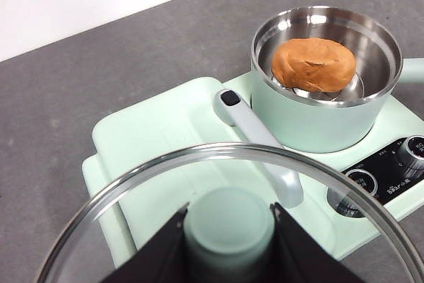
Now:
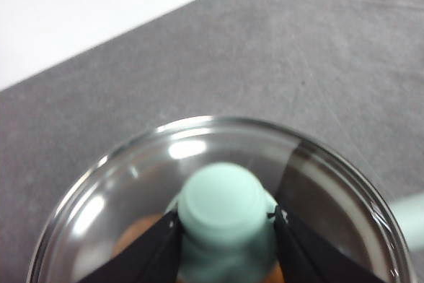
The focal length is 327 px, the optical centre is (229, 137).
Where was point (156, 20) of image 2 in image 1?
out of view
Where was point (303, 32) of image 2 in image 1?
out of view
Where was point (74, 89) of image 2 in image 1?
[226, 2]
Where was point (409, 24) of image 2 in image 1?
out of view
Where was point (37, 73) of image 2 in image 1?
out of view
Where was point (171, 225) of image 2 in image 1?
on the gripper
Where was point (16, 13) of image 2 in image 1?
out of view
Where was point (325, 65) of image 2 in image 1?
[409, 8]
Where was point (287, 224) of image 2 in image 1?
on the gripper
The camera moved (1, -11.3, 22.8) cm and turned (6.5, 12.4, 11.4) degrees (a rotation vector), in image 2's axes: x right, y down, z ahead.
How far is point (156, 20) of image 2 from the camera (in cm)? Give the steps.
In image 1: out of view, so can't triangulate
Estimated depth ≈ 56.0 cm
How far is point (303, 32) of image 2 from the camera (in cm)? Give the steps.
In image 1: out of view, so can't triangulate
Estimated depth ≈ 53.2 cm
